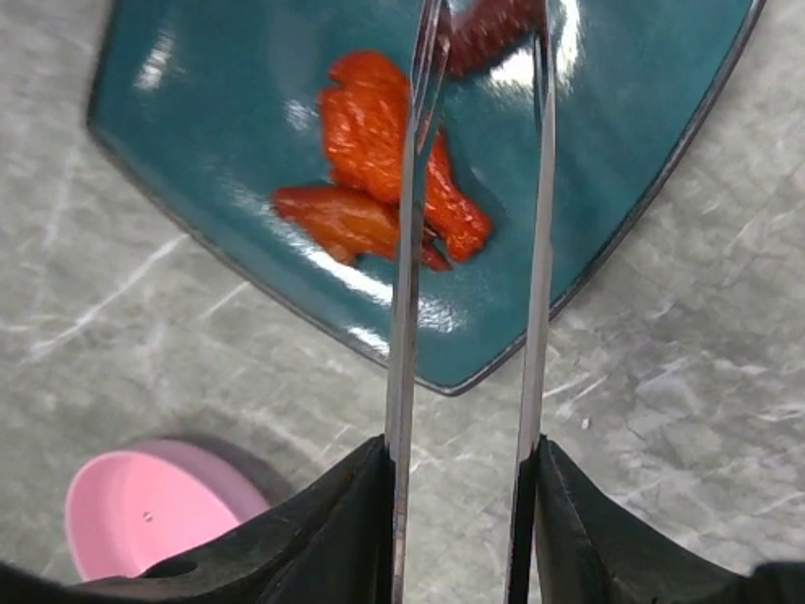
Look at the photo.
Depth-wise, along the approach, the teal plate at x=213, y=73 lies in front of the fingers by 13.7 centimetres.
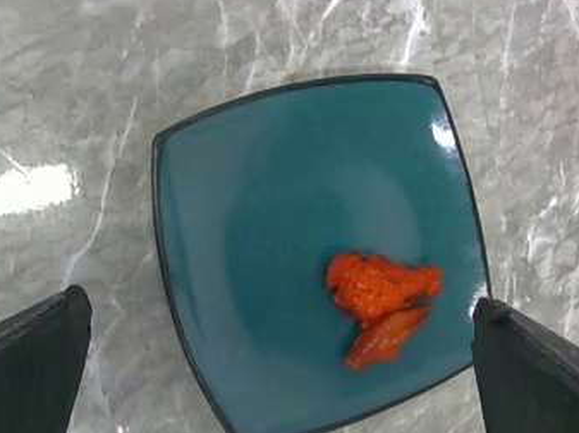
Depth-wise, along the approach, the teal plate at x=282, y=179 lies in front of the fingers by 17.0 centimetres.
